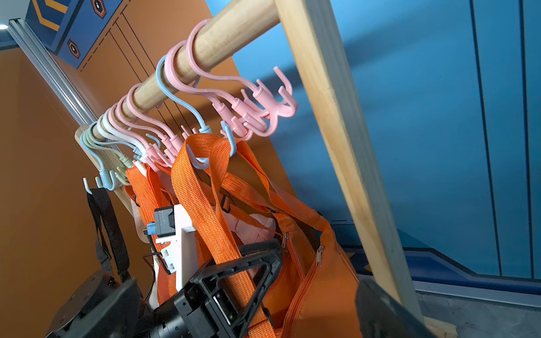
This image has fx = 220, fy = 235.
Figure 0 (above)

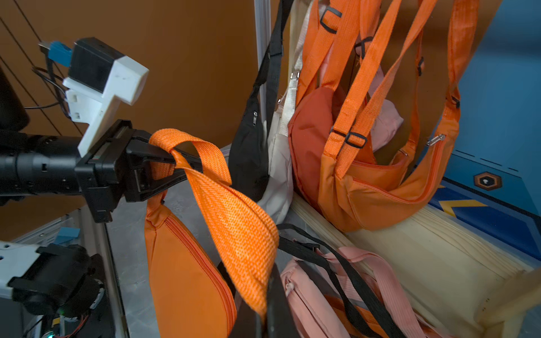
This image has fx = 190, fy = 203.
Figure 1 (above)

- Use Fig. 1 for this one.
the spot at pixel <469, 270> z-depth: 40 cm
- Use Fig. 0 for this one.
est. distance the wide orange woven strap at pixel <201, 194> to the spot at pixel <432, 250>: 50 cm
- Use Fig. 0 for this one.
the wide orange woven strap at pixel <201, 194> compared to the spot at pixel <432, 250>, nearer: the wide orange woven strap at pixel <201, 194>
